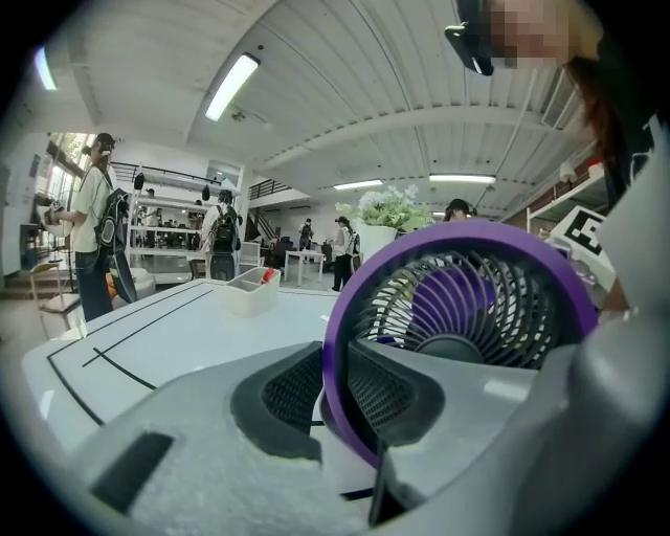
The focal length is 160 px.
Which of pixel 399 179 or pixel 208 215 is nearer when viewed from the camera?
pixel 208 215

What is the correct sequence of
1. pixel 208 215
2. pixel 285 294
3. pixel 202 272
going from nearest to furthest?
1. pixel 285 294
2. pixel 208 215
3. pixel 202 272

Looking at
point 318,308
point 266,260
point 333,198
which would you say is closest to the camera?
point 318,308

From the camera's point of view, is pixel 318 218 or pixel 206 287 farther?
pixel 318 218

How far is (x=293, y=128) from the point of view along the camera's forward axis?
2.10 m

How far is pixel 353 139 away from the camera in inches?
92.38

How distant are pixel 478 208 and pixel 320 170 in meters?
5.15

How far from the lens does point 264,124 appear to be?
5.597ft

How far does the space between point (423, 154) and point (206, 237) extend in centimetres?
370.4

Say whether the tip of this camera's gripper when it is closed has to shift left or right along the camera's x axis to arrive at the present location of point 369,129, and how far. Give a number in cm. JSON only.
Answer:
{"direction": "right", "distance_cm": 46.4}

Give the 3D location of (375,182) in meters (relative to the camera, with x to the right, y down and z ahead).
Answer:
(0.857, -1.807, 3.235)

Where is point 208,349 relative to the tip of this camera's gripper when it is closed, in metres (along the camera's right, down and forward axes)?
(-0.210, 0.082, 0.082)

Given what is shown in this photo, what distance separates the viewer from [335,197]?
4682 millimetres

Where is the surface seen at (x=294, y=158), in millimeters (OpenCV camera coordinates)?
(-863, -2174, 2852)

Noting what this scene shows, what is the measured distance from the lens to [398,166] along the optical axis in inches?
118.57

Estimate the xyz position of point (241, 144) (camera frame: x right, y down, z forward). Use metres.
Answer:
(-1.948, -2.438, 2.491)

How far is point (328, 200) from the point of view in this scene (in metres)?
4.78

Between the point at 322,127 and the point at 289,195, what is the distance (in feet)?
9.89

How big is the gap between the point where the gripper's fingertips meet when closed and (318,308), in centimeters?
34.0

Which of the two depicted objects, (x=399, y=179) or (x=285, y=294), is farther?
(x=399, y=179)

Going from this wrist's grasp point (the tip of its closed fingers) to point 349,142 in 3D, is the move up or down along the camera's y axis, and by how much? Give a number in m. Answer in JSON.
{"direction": "up", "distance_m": 2.251}

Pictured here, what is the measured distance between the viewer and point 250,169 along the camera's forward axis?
308.8 centimetres

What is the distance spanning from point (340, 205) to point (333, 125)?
8.500 feet

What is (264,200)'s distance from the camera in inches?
201.42

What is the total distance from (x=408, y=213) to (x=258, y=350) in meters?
0.43

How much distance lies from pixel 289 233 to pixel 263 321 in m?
5.22

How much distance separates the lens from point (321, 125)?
2025mm
